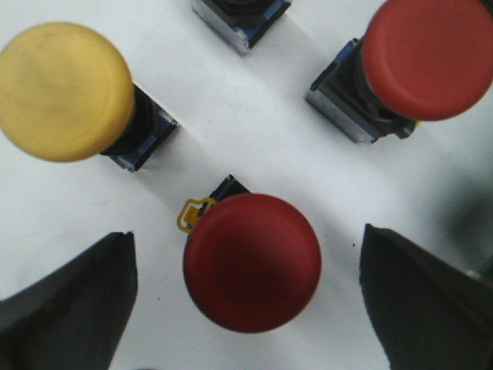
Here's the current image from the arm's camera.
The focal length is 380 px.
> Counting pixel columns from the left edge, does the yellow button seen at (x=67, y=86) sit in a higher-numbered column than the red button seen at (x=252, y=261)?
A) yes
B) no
B)
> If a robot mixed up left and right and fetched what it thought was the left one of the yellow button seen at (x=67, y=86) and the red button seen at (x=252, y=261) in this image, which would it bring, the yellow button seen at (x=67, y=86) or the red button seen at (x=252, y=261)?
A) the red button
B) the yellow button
A)
